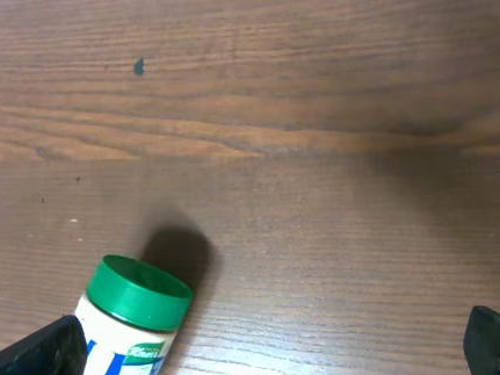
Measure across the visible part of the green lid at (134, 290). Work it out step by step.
Physical size ≈ 6.3 cm
Edges: (95, 271), (183, 315)
Size in pixels = √((183 - 95)² + (315 - 271)²) = 98 px
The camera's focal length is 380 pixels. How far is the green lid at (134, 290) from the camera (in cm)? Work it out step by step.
Depth = focal length × physical size / size in pixels = 380 × 6.3 / 98 = 24.4 cm
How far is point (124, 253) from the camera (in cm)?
30.0
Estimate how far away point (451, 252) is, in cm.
25.1
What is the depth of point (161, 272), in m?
0.279
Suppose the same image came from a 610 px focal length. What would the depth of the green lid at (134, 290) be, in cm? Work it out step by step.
Depth = focal length × physical size / size in pixels = 610 × 6.3 / 98 = 39.2 cm
